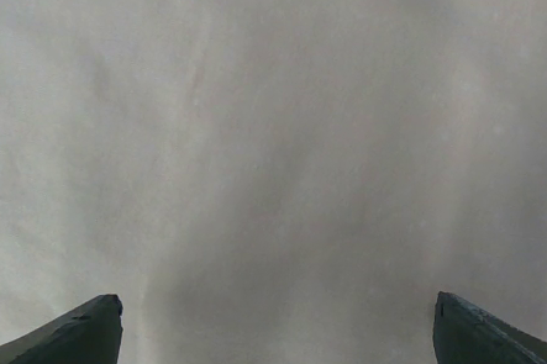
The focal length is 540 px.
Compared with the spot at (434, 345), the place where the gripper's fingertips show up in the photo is higher.
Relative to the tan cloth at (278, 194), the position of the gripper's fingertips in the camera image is lower.
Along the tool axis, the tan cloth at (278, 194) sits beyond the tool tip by 3 cm.
